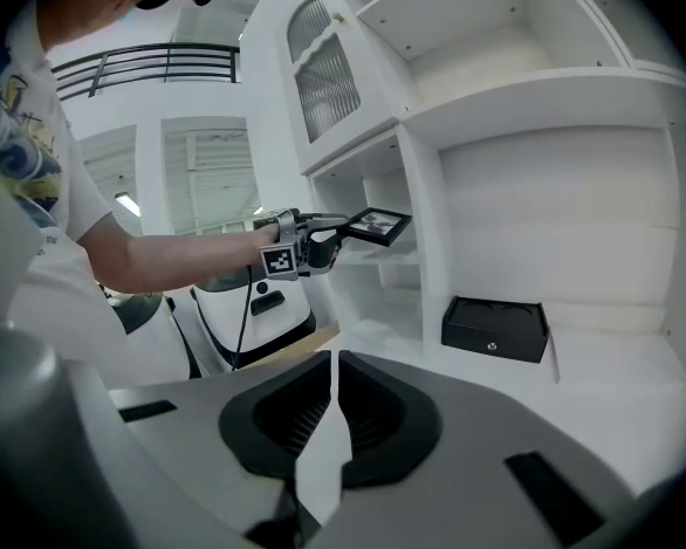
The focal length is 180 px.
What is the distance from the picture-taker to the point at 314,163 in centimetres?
38.6

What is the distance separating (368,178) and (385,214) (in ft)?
0.81

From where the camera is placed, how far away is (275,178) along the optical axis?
110.4 cm

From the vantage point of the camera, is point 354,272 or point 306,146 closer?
point 306,146

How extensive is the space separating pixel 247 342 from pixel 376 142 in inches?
32.57

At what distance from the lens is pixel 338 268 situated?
51.2 cm

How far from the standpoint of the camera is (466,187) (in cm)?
37.7

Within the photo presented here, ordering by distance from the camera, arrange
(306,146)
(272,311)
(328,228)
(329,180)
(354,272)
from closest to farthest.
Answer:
(328,228)
(306,146)
(329,180)
(354,272)
(272,311)

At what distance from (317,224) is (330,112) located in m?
0.28

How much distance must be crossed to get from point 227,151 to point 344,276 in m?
2.88

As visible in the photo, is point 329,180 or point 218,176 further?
point 218,176

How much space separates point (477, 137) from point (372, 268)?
0.50 metres

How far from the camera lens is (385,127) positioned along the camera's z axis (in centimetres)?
25.2

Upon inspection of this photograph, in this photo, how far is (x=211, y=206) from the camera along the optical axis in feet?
10.89

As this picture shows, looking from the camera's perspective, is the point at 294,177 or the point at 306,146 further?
the point at 294,177

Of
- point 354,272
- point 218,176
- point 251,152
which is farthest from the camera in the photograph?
point 218,176

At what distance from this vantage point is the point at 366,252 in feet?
1.62

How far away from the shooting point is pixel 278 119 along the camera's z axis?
0.87 meters

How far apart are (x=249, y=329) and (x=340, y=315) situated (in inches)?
17.15

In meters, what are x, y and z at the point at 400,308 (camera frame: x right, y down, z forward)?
(0.210, 0.123, 0.621)

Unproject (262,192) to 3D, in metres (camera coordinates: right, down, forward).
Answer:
(-0.678, -0.695, 1.334)

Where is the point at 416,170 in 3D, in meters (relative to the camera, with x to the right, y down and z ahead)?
(0.128, -0.180, 0.268)

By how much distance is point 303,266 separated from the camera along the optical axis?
0.30 metres
